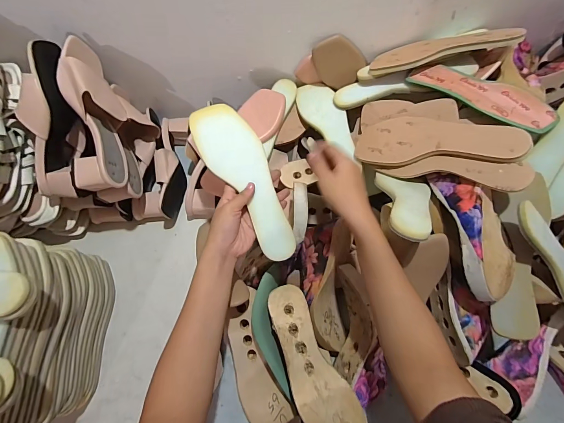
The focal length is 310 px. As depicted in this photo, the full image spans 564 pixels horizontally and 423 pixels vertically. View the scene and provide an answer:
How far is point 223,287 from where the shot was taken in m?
0.416

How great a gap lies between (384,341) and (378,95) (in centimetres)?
43.2

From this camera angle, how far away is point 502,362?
20.42 inches

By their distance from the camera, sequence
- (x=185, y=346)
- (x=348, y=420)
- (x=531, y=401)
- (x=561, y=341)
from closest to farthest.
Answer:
(x=185, y=346)
(x=348, y=420)
(x=531, y=401)
(x=561, y=341)

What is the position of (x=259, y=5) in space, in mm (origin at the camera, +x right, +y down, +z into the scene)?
(-35, -331, 496)

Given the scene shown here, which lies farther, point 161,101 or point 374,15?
point 161,101

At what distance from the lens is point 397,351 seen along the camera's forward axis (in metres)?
0.359

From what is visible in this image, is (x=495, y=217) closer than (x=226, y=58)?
Yes

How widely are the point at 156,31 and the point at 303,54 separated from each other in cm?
26.1

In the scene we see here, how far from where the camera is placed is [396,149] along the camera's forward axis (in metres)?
0.511

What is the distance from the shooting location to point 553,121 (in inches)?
17.89

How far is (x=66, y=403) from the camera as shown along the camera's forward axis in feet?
1.514

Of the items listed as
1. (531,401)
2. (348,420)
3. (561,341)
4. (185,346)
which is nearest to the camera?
(185,346)

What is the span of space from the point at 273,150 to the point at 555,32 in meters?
0.582

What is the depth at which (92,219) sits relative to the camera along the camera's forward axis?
61.6 centimetres

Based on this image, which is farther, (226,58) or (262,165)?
(226,58)

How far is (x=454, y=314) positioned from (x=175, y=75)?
65.6cm

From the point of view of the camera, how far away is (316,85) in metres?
0.643

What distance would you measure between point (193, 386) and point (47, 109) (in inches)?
17.15

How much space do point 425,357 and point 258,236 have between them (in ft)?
0.831

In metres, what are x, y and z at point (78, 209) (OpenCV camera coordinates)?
(-0.380, -0.005, 0.594)

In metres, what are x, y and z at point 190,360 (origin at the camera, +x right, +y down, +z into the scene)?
(-0.107, 0.173, 0.369)

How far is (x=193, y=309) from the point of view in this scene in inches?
15.50
